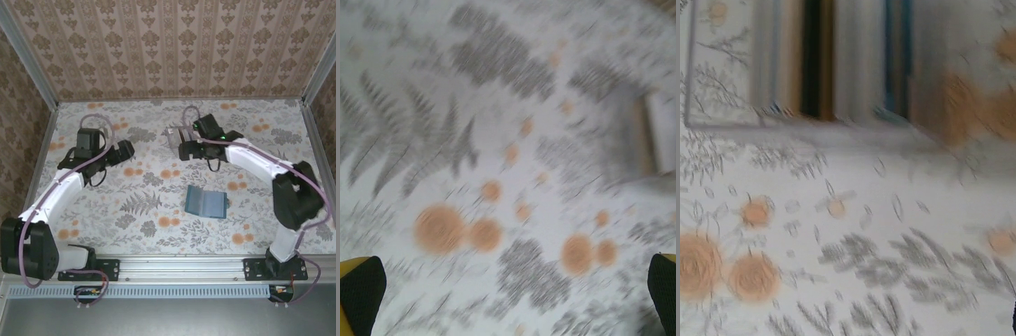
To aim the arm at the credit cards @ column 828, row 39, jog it 0.2 inches to the left and 2.4 inches up.
